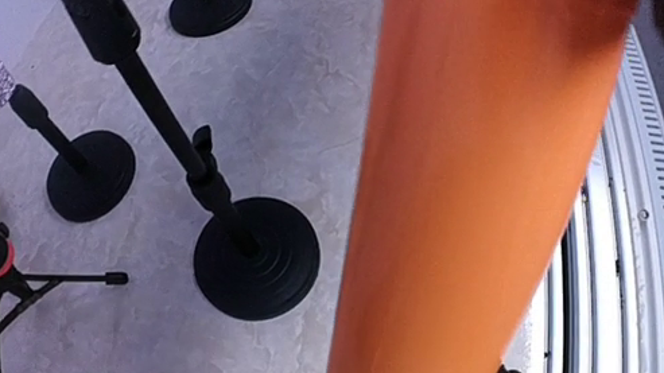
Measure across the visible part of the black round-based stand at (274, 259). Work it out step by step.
Real span ≈ 11.1 cm
Opposite edges: (194, 259), (319, 259)
Apparent span = 319 - 194 = 125 px
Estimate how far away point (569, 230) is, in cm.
39.2
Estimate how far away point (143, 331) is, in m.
0.384
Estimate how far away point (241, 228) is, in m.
0.355
